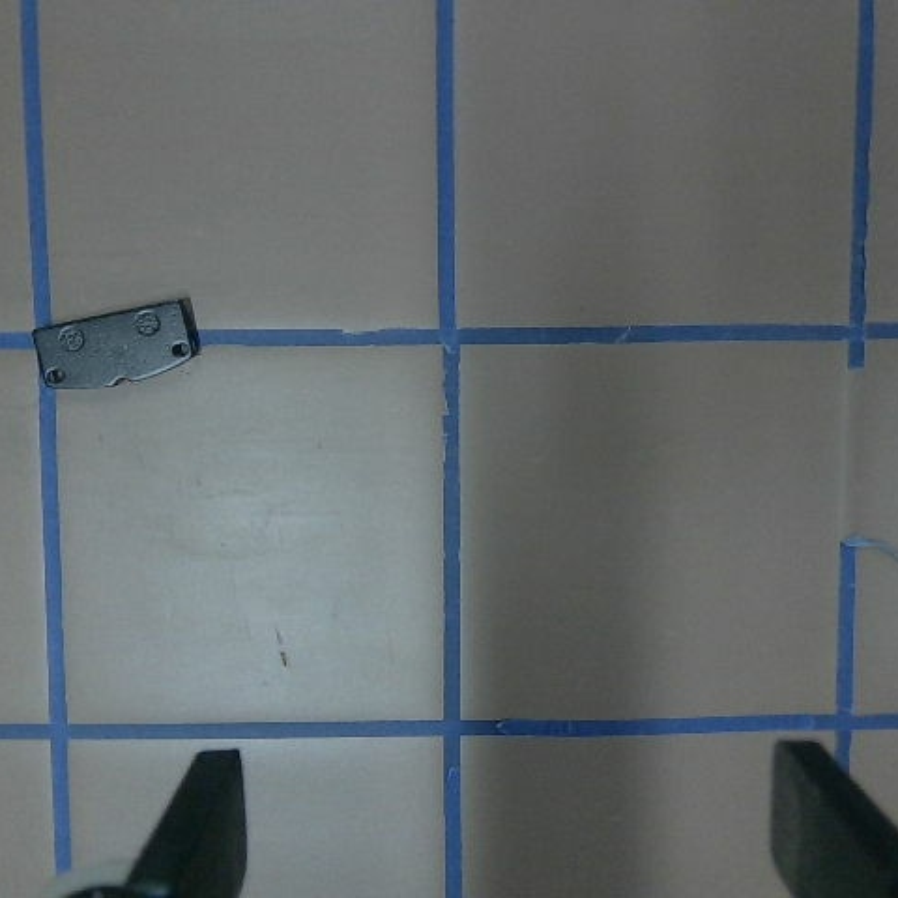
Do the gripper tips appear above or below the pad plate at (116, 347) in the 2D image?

The gripper tips appear below the pad plate at (116, 347) in the 2D image.

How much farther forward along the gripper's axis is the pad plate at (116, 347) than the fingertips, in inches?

Roughly 13.9 inches.

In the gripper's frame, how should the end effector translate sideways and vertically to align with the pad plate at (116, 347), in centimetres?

Move the gripper 20.0 centimetres to the left and 7.9 centimetres up.

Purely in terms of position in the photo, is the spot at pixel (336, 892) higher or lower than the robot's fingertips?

In the photo, the spot at pixel (336, 892) appears lower than the robot's fingertips.

